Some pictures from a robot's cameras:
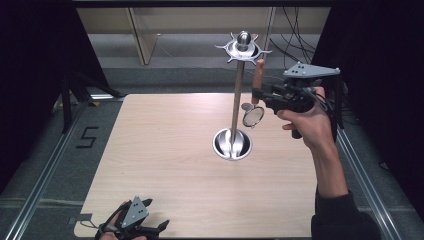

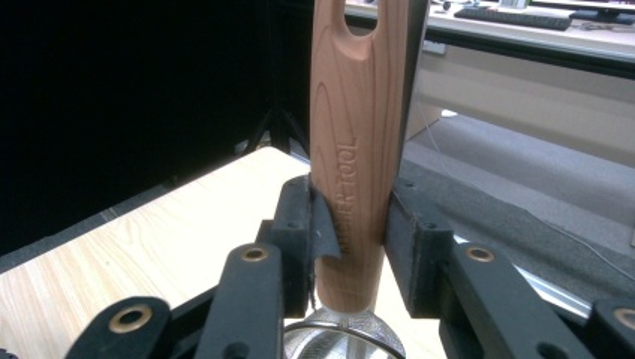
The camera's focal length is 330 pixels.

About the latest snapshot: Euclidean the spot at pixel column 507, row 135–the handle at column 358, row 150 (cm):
257.3
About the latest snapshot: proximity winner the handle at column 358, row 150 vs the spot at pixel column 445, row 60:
handle at column 358, row 150
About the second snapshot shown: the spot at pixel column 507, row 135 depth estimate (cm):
227.2
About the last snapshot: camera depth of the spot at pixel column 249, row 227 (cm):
54.0
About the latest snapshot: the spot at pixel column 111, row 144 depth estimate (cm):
99.9
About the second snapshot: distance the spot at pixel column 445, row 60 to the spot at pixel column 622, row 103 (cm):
72.8
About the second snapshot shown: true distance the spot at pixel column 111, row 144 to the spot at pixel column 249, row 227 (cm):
72.1
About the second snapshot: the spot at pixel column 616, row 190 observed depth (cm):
179.6
